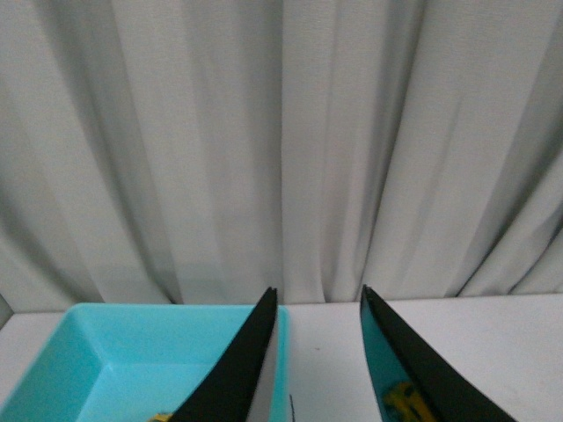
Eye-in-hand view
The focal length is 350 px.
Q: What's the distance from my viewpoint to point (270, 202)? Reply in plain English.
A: The z-distance from the camera to point (270, 202) is 390 millimetres.
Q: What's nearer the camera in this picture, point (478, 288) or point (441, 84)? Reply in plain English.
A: Comparing how far point (478, 288) and point (441, 84) are from the camera, the nearer is point (441, 84).
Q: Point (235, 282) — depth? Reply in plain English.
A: The distance from the camera to point (235, 282) is 460 millimetres.
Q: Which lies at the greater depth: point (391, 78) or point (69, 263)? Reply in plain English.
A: Of point (391, 78) and point (69, 263), the more remote from the camera is point (69, 263).
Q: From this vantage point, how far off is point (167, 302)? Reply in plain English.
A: In this image, the depth of point (167, 302) is roughly 480 millimetres.
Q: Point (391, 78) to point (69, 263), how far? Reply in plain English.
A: Taking depth into account, point (391, 78) and point (69, 263) are 429 millimetres apart.
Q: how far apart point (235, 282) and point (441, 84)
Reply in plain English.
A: In the real scene, point (235, 282) and point (441, 84) are separated by 324 millimetres, point to point.
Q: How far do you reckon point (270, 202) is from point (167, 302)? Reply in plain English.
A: The straight-line distance between point (270, 202) and point (167, 302) is 216 millimetres.
